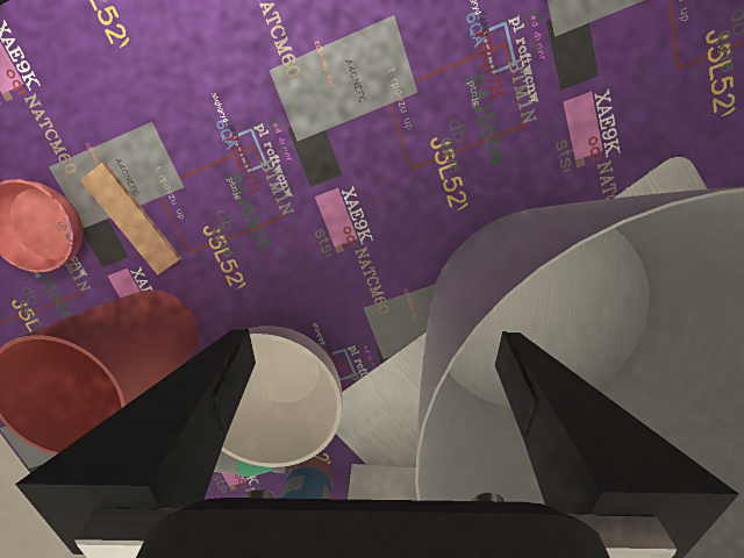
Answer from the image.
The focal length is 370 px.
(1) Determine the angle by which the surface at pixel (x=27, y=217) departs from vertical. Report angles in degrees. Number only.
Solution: 90
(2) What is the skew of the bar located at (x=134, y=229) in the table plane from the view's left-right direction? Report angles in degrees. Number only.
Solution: 57
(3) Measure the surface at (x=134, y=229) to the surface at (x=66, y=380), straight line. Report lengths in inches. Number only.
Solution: 5.4
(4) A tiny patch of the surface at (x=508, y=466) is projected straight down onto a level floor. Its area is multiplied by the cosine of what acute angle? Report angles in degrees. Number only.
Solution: 82
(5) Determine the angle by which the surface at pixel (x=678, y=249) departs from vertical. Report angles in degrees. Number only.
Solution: 9
